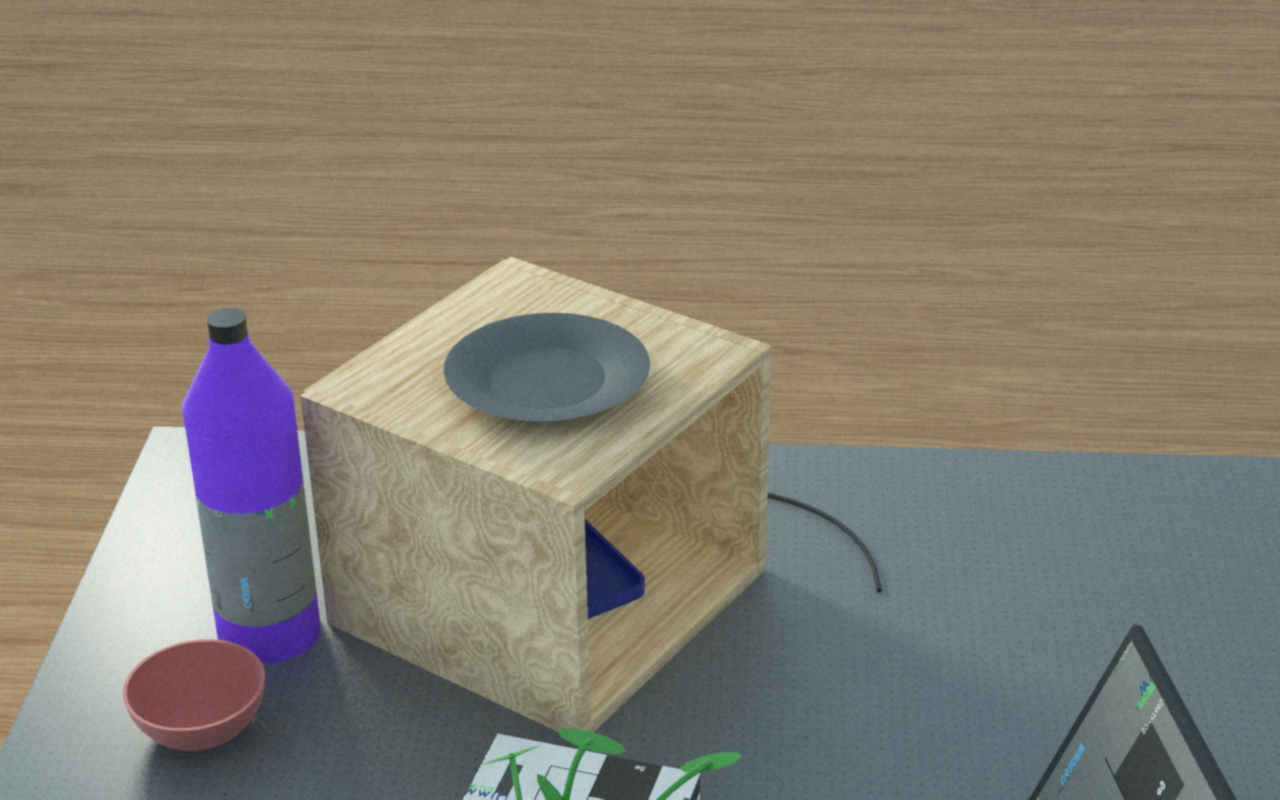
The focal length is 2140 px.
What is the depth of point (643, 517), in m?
1.94
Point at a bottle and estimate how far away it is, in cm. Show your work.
Location: (251, 496)
Edge pixels: (195, 492), (303, 479)
Size in pixels = √((303 − 195)² + (492 − 479)²) = 109 px
Actual size ≈ 8.6 cm
Distance = focal length × actual size ÷ size in pixels = 2140 × 8.6 ÷ 109 = 168.8 cm
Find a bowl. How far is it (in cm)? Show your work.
Location: (195, 693)
Edge pixels: (128, 711), (264, 678)
Size in pixels = √((264 − 128)² + (711 − 678)²) = 140 px
Actual size ≈ 10.9 cm
Distance = focal length × actual size ÷ size in pixels = 2140 × 10.9 ÷ 140 = 166.6 cm
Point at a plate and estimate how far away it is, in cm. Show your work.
Location: (546, 366)
Edge pixels: (443, 372), (649, 361)
Size in pixels = √((649 − 443)² + (372 − 361)²) = 206 px
Actual size ≈ 16.5 cm
Distance = focal length × actual size ÷ size in pixels = 2140 × 16.5 ÷ 206 = 171.4 cm
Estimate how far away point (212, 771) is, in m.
1.68
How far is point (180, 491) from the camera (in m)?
2.01
